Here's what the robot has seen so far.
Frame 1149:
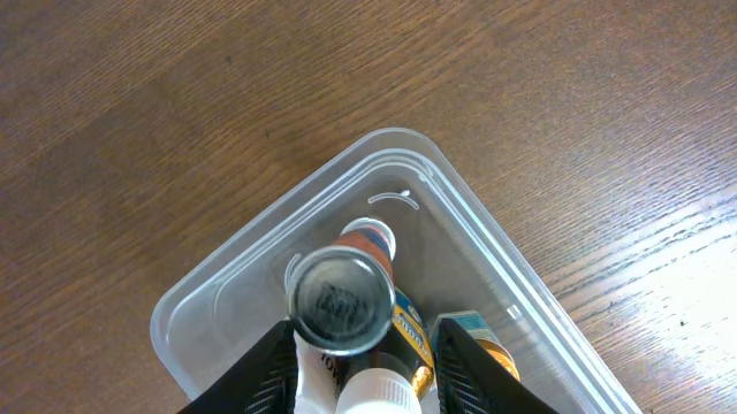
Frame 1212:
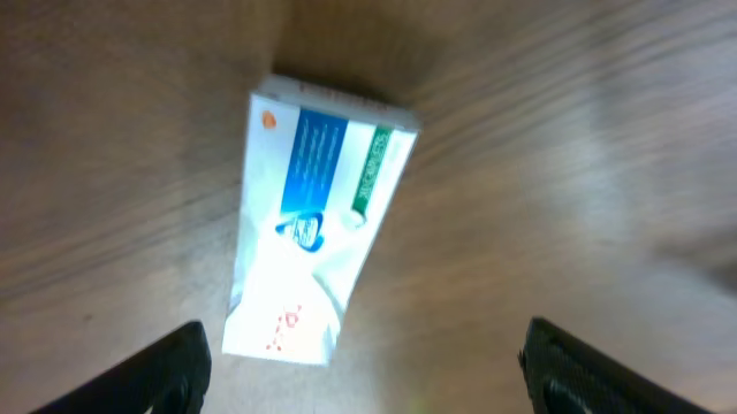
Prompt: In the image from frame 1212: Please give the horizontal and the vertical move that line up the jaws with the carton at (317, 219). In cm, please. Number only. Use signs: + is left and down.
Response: 1.7, -1.2

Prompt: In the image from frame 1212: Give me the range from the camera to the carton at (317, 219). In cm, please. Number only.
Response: 12.8

